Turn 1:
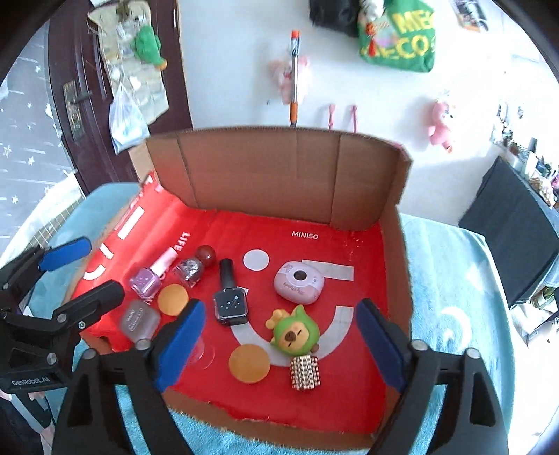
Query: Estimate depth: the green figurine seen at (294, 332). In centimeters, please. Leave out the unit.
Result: 16.9
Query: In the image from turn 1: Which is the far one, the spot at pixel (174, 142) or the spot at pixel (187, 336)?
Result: spot at pixel (174, 142)
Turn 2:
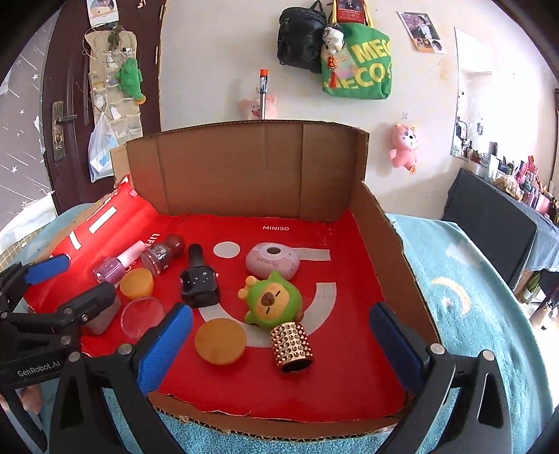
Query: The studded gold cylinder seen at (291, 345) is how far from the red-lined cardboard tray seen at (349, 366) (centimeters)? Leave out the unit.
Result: 4.9
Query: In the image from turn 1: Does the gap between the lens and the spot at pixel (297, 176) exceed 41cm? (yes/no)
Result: no
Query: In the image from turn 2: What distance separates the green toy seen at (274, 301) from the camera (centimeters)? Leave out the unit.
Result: 14.6
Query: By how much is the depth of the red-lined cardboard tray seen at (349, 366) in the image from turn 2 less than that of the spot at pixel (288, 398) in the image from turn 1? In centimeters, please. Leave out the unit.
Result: 2.7
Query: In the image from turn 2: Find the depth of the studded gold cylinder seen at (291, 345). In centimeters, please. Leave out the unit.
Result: 12.6
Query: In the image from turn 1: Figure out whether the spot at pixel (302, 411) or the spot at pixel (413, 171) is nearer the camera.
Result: spot at pixel (302, 411)
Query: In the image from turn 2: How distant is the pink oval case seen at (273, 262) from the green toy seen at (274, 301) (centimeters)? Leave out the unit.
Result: 5.5
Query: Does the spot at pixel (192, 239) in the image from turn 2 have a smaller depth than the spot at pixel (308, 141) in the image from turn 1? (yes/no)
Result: no
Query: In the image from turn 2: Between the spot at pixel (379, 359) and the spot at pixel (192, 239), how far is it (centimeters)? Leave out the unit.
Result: 24.4
